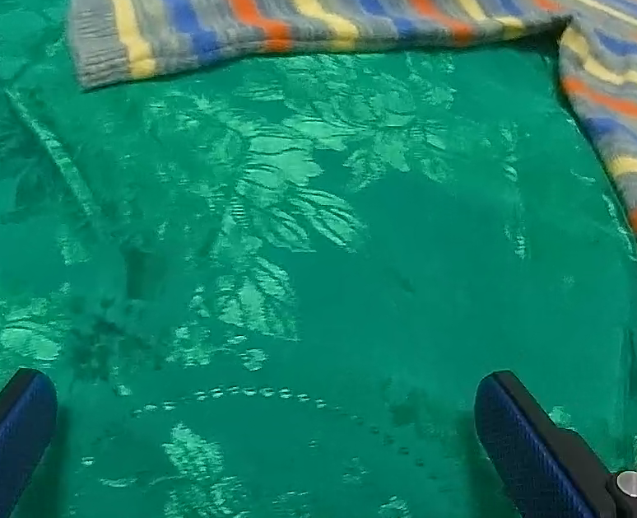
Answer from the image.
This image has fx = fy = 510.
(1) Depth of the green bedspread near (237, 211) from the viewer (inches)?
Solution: 6.0 inches
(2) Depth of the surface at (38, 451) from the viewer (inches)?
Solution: 3.6 inches
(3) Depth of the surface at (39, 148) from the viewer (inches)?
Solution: 6.3 inches
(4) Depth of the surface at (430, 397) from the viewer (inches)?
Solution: 5.0 inches
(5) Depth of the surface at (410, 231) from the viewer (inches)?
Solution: 6.0 inches
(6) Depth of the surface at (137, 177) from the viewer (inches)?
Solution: 6.1 inches
